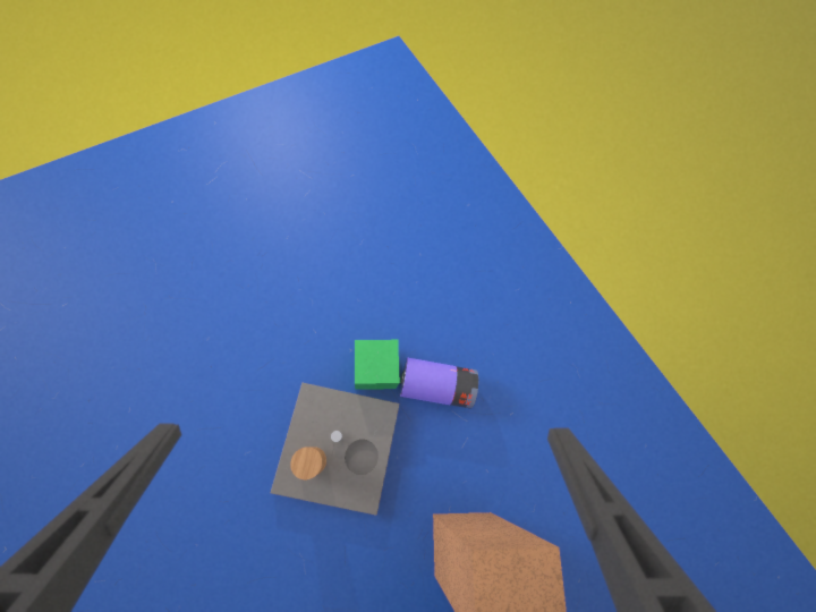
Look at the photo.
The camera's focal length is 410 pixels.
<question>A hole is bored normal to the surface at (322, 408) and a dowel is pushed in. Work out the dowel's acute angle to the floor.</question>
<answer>90 deg.</answer>
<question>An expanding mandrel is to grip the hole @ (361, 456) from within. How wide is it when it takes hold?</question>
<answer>2.7 cm.</answer>
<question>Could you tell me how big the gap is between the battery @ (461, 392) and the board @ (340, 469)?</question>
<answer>0.6 cm.</answer>
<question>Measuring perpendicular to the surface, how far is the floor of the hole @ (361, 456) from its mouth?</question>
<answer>0.5 cm.</answer>
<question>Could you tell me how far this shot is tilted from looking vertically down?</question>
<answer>20 deg.</answer>
